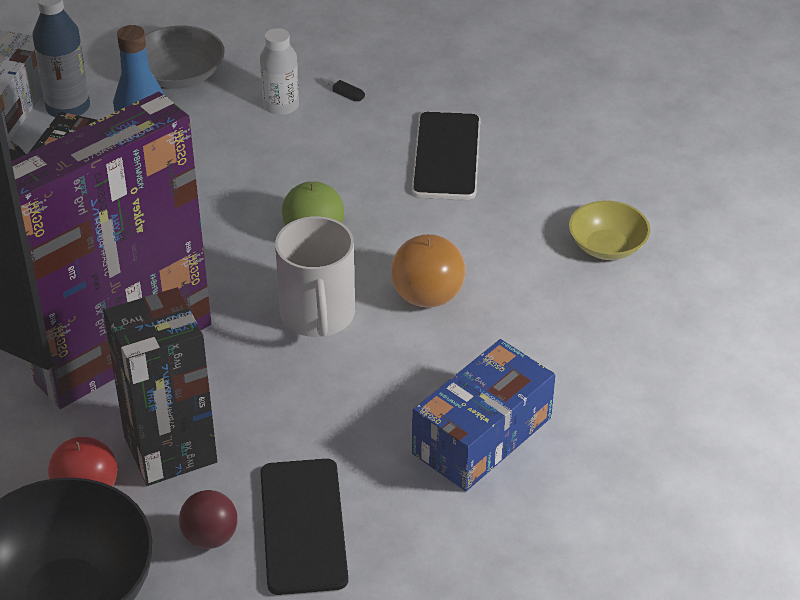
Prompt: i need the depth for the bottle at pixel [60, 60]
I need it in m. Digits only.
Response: 2.06

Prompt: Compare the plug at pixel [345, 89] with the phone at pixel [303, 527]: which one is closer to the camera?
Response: phone

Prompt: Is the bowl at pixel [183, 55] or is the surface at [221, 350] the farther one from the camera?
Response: bowl at pixel [183, 55]

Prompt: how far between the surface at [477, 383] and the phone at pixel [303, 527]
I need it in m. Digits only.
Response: 0.23

